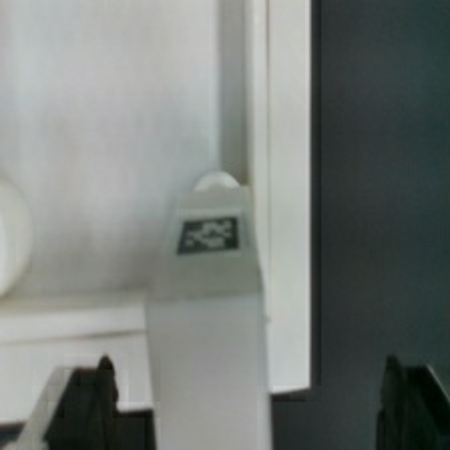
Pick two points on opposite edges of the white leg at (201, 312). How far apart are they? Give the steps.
True span ≈ 3.0 cm
Edges: (147, 315), (263, 310)
Span in the image = sqrt((263 - 147)^2 + (315 - 310)^2) = 116 px
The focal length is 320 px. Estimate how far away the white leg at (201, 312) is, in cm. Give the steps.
Depth = focal length * true span / span in the image = 320 * 3.0 / 116 = 8.3 cm
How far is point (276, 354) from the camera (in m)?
0.16
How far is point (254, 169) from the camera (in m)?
0.16
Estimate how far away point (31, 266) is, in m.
0.17
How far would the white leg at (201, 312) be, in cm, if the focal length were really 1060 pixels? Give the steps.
Depth = focal length * true span / span in the image = 1060 * 3.0 / 116 = 27.4 cm
